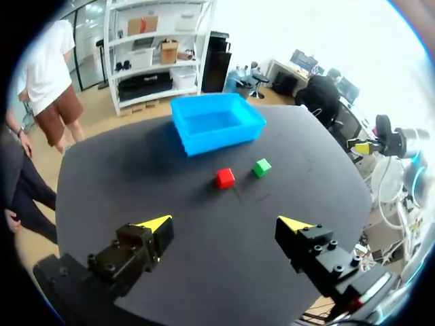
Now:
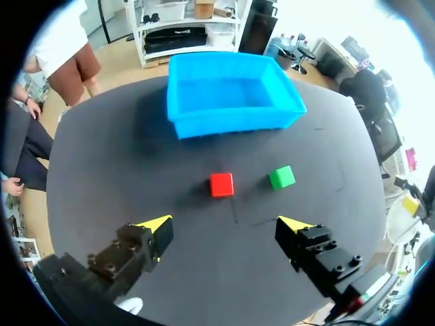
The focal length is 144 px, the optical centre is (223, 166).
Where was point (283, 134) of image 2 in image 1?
[255, 143]
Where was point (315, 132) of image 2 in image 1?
[277, 137]
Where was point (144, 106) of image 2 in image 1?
[152, 139]
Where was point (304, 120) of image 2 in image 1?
[268, 131]
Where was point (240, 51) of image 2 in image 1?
[202, 90]
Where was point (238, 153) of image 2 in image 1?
[229, 160]
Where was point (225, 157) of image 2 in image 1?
[221, 163]
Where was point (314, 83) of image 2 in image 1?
[272, 103]
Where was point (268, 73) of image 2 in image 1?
[236, 105]
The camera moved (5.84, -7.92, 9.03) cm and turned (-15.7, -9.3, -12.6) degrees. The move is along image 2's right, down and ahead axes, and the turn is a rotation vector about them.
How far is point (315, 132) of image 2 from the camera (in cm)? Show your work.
Match in image 1: (277, 137)
Lens distortion: too large to triangulate
Depth ≈ 29.1 cm
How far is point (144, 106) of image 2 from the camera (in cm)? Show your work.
Match in image 1: (152, 139)
Lens distortion: too large to triangulate
Depth ≈ 24.6 cm
